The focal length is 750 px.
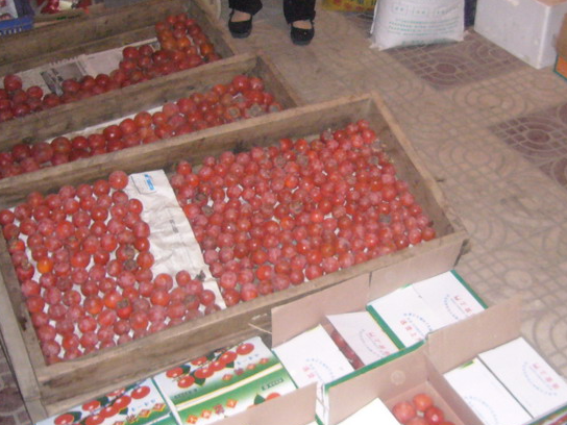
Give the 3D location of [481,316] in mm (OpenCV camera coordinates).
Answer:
(593, 311, 2195)

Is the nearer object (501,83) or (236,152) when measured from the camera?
(236,152)

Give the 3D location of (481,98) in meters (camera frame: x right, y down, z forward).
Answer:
(1.06, -0.61, 3.96)

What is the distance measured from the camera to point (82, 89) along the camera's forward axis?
11.3 ft

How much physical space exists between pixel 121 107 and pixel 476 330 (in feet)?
6.06

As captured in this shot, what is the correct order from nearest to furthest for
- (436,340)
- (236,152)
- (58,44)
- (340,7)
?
(436,340), (236,152), (58,44), (340,7)

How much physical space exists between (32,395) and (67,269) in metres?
0.48

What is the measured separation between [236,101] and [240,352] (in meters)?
1.33

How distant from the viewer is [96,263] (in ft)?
8.44

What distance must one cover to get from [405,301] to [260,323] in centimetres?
49

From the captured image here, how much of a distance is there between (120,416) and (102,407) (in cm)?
6

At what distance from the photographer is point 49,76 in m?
3.61

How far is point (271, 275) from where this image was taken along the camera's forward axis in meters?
2.49

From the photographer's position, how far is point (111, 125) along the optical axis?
3225 millimetres

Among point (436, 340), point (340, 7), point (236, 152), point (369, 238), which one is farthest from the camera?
point (340, 7)

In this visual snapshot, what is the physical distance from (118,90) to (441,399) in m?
1.91

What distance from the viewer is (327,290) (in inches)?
92.0

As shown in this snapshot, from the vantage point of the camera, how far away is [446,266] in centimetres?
265

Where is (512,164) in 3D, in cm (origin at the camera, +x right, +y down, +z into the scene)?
(109, -23, 350)

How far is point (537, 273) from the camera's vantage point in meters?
2.94

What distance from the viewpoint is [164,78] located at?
3317 millimetres

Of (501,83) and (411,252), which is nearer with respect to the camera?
(411,252)

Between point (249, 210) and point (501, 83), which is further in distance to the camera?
point (501, 83)
